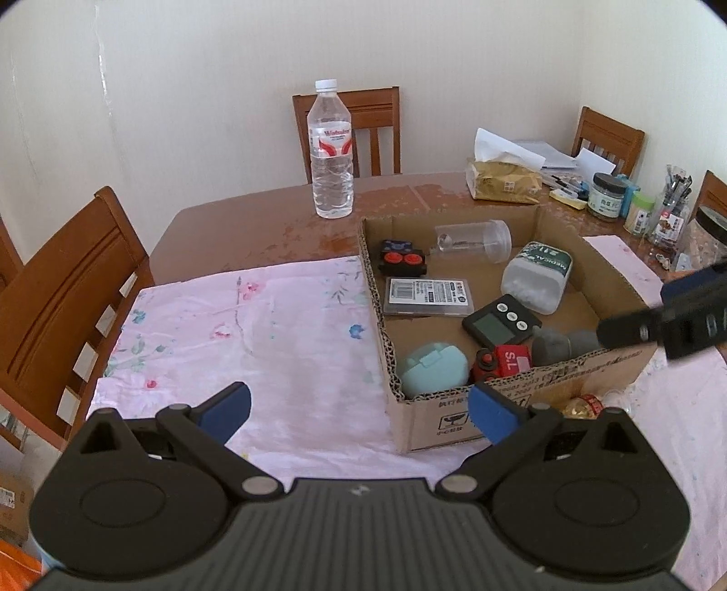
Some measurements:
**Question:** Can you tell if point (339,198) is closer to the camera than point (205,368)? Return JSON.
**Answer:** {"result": false}

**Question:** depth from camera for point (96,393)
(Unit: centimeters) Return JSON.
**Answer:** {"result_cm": 27.6}

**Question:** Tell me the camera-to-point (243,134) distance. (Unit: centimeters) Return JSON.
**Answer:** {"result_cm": 109.0}

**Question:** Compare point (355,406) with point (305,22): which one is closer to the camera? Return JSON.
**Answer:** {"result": "point (355,406)"}

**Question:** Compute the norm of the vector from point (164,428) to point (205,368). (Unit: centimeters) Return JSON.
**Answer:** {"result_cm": 24.7}

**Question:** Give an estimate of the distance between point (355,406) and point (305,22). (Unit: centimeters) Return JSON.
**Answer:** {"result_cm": 122.6}

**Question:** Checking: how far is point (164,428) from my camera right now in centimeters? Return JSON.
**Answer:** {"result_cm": 7.8}

